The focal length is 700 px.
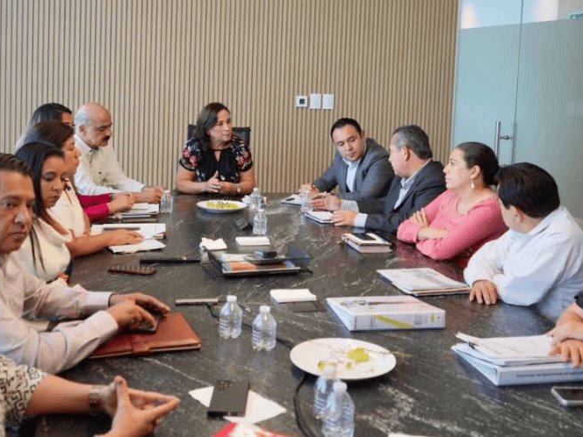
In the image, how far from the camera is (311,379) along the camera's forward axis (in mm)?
1647

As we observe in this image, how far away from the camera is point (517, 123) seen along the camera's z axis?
4.89 m

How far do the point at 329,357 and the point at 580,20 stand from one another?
3.37 m

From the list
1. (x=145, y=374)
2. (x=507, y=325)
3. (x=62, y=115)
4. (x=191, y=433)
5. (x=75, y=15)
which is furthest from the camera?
(x=75, y=15)

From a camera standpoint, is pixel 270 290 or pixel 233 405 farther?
pixel 270 290

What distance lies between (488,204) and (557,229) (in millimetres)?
686

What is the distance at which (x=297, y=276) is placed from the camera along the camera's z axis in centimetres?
260

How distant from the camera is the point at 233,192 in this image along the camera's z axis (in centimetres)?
488

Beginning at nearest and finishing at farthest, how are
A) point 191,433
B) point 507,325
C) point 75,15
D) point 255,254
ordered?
1. point 191,433
2. point 507,325
3. point 255,254
4. point 75,15

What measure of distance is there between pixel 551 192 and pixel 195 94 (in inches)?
166

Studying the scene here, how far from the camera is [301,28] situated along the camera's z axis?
20.4ft

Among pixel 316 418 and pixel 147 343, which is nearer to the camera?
pixel 316 418

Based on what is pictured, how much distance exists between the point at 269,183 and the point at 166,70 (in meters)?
1.37

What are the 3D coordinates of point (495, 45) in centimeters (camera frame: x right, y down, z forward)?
(155, -132, 529)

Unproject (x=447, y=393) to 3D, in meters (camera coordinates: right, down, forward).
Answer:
(0.36, 0.40, 1.59)

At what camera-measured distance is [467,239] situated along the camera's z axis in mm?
2979

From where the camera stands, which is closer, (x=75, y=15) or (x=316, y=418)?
(x=316, y=418)

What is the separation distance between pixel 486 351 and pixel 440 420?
312 millimetres

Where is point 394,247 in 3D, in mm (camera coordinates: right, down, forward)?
(489, 135, 3299)

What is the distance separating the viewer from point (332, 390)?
1441mm

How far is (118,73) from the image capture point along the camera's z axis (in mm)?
5980

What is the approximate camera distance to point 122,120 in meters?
6.04

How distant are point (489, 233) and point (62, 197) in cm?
188
